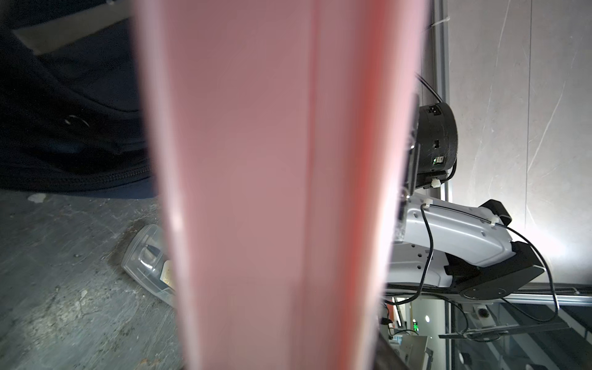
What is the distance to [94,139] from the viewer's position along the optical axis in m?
0.118

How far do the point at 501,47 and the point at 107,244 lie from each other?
877 millimetres

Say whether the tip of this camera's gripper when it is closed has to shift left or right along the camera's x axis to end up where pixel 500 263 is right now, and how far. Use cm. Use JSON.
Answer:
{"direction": "right", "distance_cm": 26.5}

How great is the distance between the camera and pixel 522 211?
0.604 metres

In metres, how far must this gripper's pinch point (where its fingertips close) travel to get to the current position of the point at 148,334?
0.189

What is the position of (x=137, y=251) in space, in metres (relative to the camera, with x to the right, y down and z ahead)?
(-0.145, 0.064, 0.190)

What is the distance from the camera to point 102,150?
0.405ft

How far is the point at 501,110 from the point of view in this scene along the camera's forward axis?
56.7 cm

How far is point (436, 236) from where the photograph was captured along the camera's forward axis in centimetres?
25.8

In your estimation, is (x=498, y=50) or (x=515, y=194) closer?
(x=498, y=50)

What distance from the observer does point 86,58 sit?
0.103 m

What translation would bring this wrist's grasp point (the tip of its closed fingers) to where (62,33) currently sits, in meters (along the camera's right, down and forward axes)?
(-0.108, -0.113, 0.002)

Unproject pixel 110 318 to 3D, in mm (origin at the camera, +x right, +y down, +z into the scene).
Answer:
(-148, 106, 165)

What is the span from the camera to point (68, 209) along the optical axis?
5.81 inches

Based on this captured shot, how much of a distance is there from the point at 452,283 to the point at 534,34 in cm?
65.6

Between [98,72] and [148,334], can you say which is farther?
[148,334]

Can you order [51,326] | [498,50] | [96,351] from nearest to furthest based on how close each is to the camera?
1. [51,326]
2. [96,351]
3. [498,50]

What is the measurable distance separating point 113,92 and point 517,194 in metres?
0.897

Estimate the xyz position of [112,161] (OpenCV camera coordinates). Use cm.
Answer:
(-11.2, -0.9, 12.6)

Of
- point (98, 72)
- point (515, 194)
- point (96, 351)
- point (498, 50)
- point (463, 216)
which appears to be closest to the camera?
point (98, 72)

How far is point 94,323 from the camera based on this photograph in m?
0.155

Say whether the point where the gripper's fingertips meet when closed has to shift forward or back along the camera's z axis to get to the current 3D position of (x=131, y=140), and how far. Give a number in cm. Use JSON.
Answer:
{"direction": "forward", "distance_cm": 3.8}

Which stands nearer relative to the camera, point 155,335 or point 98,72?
point 98,72

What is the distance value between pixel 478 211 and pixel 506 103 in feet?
1.687

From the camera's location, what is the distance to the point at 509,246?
25.4 centimetres

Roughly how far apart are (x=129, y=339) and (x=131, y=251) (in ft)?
0.224

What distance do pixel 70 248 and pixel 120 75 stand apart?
0.121 meters
